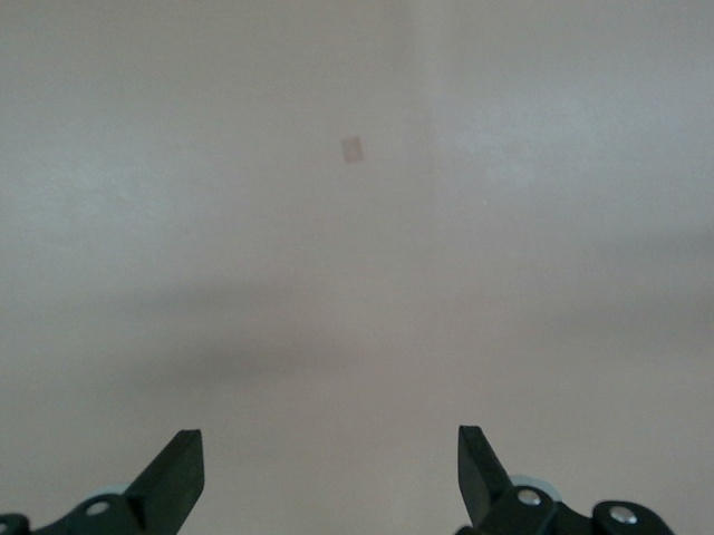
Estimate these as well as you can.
Q: What's the depth to the point at (684, 26)?
A. 206 centimetres B. 101 centimetres C. 49 centimetres
A: C.
Q: Find the distance between the point at (513, 245) and the point at (517, 362).
A. 15 centimetres B. 24 centimetres
A: A.
Q: Find the distance between the point at (455, 270) and the camera.
A. 32 centimetres B. 54 centimetres
A: B.
Q: Given 140 centimetres, is the point at (517, 362) nearer the camera than that?
A. Yes B. No
A: A.
